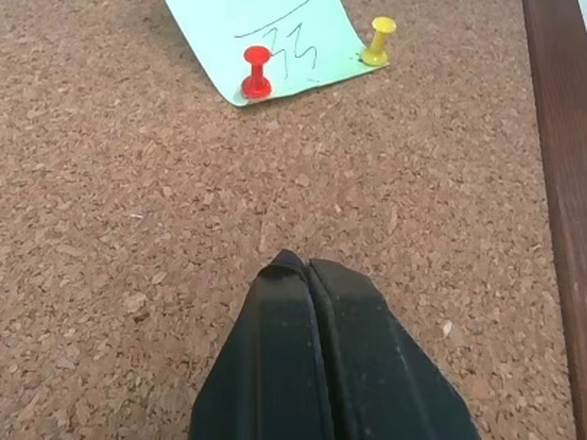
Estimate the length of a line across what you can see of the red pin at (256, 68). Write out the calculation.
Actual size ~ 1.4 cm
Edges: (256, 45), (256, 100)
Apparent size = 100 - 45 = 55 px
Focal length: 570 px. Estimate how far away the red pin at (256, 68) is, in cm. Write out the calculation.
Depth = focal length * actual size / apparent size = 570 * 1.4 / 55 = 14.5 cm
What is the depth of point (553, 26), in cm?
18.5
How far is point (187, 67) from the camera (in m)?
0.166
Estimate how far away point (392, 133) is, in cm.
14.7
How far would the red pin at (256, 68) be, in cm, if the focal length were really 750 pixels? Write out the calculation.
Depth = focal length * actual size / apparent size = 750 * 1.4 / 55 = 19.1 cm
